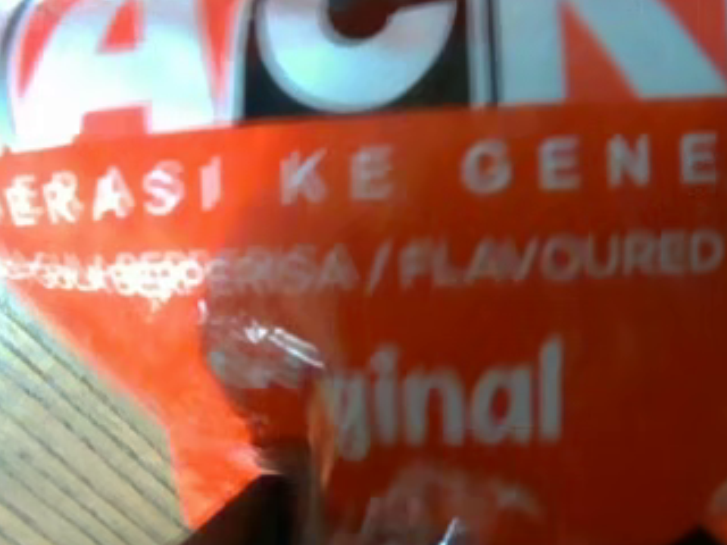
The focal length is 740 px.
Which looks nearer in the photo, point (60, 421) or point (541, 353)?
point (541, 353)

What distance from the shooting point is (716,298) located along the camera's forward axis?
0.205 ft

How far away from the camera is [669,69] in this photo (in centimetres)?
6.0

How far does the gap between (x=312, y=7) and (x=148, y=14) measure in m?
0.016

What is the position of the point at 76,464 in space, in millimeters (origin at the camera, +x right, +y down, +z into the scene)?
(-50, 34, 136)

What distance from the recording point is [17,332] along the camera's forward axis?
0.384ft

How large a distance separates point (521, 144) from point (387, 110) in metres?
0.012

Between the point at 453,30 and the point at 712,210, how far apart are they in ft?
0.090

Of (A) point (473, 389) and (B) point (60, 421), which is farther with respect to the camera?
(B) point (60, 421)

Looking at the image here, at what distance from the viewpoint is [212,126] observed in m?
0.069

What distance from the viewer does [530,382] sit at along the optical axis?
65 mm

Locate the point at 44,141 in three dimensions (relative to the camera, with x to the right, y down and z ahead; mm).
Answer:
(-30, -12, 73)

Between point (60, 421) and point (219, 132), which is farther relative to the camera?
point (60, 421)

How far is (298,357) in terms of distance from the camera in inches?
2.74

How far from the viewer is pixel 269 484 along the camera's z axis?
87 millimetres

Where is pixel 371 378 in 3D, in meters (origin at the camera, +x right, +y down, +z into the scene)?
(0.001, 0.010, 0.068)

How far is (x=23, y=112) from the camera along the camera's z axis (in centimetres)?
7.3

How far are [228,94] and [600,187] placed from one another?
0.034 metres

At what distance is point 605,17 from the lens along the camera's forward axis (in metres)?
0.061
